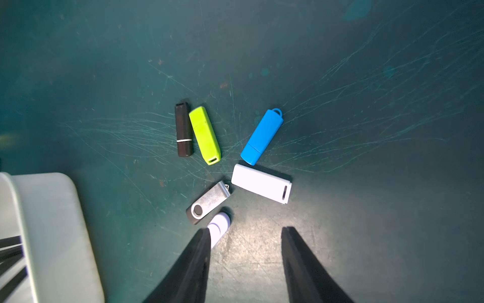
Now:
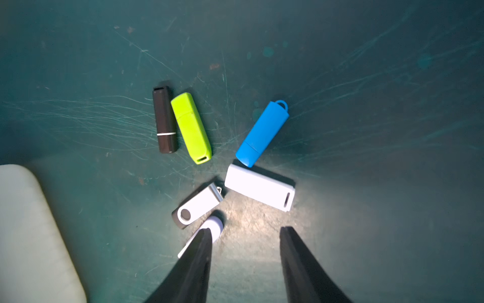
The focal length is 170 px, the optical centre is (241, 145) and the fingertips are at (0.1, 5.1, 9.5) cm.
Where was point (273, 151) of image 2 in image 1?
[272, 151]
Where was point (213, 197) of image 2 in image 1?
[222, 193]
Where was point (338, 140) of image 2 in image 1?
[325, 139]
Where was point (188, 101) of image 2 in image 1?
[202, 113]
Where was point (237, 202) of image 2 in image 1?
[242, 199]
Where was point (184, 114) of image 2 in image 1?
[199, 123]
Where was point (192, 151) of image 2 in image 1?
[205, 154]
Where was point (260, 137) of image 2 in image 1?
[260, 139]
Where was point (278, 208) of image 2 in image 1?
[278, 201]
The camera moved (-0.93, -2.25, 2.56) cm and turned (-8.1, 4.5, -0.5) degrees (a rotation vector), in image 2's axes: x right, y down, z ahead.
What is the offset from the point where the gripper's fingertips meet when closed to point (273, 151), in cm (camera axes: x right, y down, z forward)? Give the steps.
In image 1: (272, 151)
Lens distortion: small
With the camera's turn undone = (272, 151) rotated by (8.1, -4.5, 0.5) degrees = (259, 127)
Parallax in y = 127 − 151 = -24 px
Pixels from centre = 127 − 145 = -18 px
Depth = (focal length × move down − pixels from centre × move ahead) ÷ parallax = (170 × (-2.25) − (-18) × 2.56) ÷ (-24) = (-382.5 − (-46.08)) ÷ (-24) = -336.42 ÷ (-24) = 14.0 cm
Right of the camera = (x − centre x) × depth ÷ focal length = (273 − 241) × 14.0 ÷ 170 = 2.6 cm
Down from the camera = (y − centre y) × depth ÷ focal length = (151 − 145) × 14.0 ÷ 170 = 0.5 cm
Offset = (right, down, depth) − fingertips = (2.6, 0.5, 14.0) − (0.1, 5.1, 9.5) = (2.5, -4.6, 4.5) cm
Between the fingers? no
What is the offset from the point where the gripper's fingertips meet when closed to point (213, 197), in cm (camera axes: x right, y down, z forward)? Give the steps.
In image 1: (222, 193)
Lens distortion: small
With the camera's turn undone = (222, 193) rotated by (8.1, -4.5, 0.5) degrees = (209, 168)
Parallax in y = 168 − 197 = -29 px
Pixels from centre = 168 − 145 = 23 px
Depth = (focal length × move down − pixels from centre × move ahead) ÷ parallax = (170 × (-2.25) − 23 × 2.56) ÷ (-29) = (-382.5 − 58.88) ÷ (-29) = -441.38 ÷ (-29) = 15.2 cm
Right of the camera ≈ -2.4 cm
Down from the camera ≈ 4.4 cm
Offset = (right, down, depth) − fingertips = (-2.4, 4.4, 15.2) − (0.1, 5.1, 9.5) = (-2.5, -0.7, 5.7) cm
Between the fingers? no
